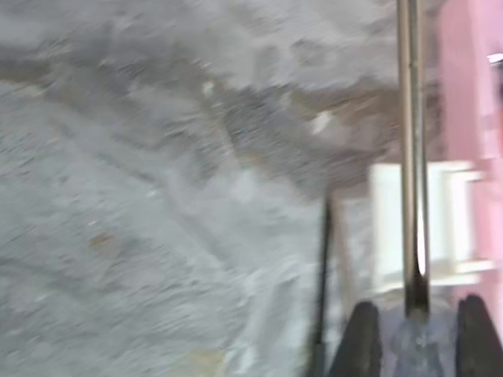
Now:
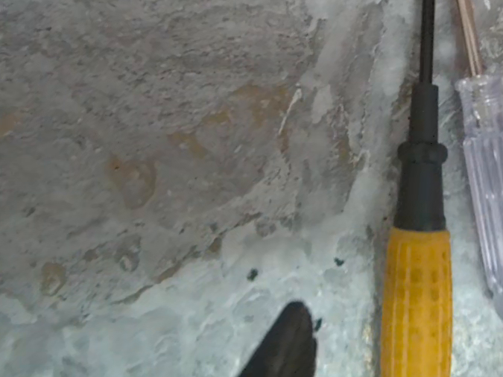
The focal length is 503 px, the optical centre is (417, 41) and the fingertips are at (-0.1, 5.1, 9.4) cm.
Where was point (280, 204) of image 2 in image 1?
out of view
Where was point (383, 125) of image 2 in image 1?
[291, 371]
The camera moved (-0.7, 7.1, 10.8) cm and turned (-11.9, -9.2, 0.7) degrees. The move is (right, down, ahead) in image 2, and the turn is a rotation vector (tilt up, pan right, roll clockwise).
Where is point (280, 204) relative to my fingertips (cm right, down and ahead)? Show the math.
In image 1: out of view, so can't triangulate
Depth ≈ 16.0 cm
Right of the camera ≈ -4.4 cm
Down from the camera ≈ 4.8 cm
Offset = (right, down, depth) - fingertips = (-4.4, 4.8, 16.0) - (-0.1, 5.1, 9.4) = (-4.3, -0.3, 6.6) cm
Is that point where the fingertips would close? no
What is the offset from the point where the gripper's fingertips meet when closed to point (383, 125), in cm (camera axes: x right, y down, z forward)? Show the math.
In image 1: (291, 371)
Lens distortion: small, but non-square pixels can throw off triangulation
Depth ≈ 16.8 cm
Right of the camera ≈ -1.1 cm
Down from the camera ≈ 2.6 cm
Offset = (right, down, depth) - fingertips = (-1.1, 2.6, 16.8) - (-0.1, 5.1, 9.4) = (-1.0, -2.5, 7.4) cm
Is that point where the fingertips would close? no
